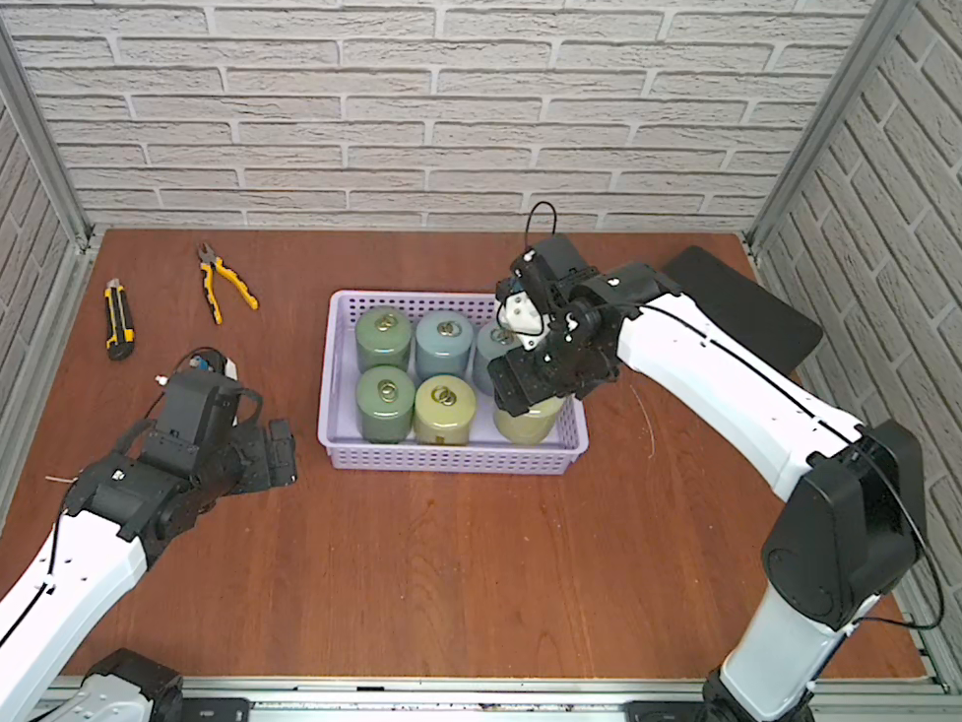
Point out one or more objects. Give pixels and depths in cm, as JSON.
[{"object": "yellow black pliers", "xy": [211, 263], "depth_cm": 116.4}, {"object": "yellow black utility knife", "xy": [120, 339], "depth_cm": 106.8}]
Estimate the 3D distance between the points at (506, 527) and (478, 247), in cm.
49.2
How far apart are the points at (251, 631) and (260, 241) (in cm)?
62.9
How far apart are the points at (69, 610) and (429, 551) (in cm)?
50.5
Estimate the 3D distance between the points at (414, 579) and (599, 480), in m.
0.28
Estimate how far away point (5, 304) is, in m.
1.03
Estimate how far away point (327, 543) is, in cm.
89.3
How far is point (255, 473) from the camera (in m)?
0.71
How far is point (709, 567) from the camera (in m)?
0.88
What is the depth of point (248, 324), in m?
1.11
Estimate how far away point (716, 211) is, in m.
1.23
